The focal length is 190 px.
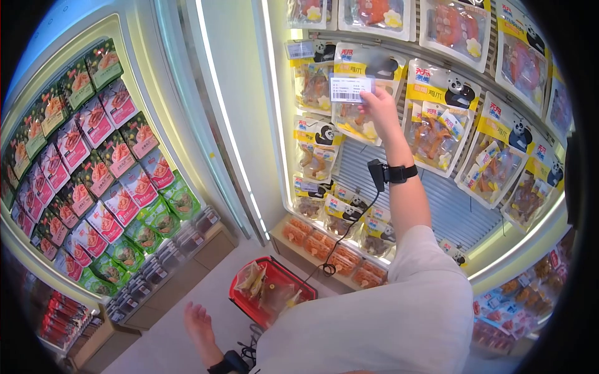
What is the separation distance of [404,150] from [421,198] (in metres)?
0.10

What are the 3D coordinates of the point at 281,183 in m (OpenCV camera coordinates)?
(-0.039, 0.004, 1.135)

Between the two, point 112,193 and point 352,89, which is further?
point 112,193

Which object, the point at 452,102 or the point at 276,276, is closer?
the point at 452,102

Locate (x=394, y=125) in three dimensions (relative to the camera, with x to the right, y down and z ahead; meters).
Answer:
(0.207, -0.113, 0.324)

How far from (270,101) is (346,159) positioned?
1.394 ft

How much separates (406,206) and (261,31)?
2.305 ft

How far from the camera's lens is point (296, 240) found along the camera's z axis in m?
1.17

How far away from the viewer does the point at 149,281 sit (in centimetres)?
101.6

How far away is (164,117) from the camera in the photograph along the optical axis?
3.061 ft

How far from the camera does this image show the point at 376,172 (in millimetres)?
381

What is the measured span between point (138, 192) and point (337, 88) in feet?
3.87

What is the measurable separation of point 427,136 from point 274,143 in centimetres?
67.3

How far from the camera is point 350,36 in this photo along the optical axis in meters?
0.48

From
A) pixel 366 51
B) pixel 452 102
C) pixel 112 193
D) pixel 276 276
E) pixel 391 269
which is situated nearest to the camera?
pixel 391 269

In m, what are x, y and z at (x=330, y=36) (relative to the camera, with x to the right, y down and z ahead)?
(0.147, -0.516, 0.521)

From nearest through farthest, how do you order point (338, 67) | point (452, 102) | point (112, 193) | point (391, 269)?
point (391, 269), point (452, 102), point (338, 67), point (112, 193)

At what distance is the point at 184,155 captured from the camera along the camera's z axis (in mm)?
1235

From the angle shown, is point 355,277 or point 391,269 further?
point 355,277

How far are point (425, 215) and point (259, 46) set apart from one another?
2.413ft

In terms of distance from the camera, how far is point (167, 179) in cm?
106.9

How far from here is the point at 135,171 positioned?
85.0 cm

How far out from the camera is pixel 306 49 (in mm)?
517
